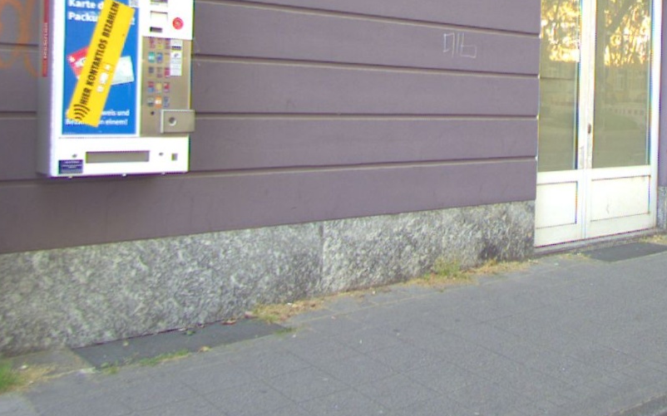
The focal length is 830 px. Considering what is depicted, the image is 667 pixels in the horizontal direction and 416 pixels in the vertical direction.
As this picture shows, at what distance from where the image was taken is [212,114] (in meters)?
4.73

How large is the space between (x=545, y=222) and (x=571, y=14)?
174cm

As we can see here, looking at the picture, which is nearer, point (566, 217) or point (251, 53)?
point (251, 53)

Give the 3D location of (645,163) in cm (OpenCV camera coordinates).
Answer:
(295, -39, 749)

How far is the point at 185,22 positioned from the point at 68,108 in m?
0.71

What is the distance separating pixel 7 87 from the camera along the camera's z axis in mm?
4099

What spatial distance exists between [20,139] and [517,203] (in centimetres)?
365

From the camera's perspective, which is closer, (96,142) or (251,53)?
(96,142)

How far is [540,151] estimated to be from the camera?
6.40m

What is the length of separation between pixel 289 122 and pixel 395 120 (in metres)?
0.84

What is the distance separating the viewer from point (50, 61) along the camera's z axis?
13.4ft

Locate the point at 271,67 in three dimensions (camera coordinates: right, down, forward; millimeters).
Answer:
(-357, -800, 4900)

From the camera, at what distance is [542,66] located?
6514 millimetres

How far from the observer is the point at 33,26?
4111mm

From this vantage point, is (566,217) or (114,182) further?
(566,217)

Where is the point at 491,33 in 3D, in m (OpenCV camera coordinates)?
(1.17, -1.24, 5.94)

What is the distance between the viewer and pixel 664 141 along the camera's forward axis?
7.60 metres

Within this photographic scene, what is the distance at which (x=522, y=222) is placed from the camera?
6377mm

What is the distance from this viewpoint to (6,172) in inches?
163

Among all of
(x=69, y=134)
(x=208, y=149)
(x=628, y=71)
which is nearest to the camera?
(x=69, y=134)

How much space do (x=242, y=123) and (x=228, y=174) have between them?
0.30 m

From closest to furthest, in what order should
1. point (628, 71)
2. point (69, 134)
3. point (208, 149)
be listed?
point (69, 134), point (208, 149), point (628, 71)

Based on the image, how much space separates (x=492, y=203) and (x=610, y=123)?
71.7 inches
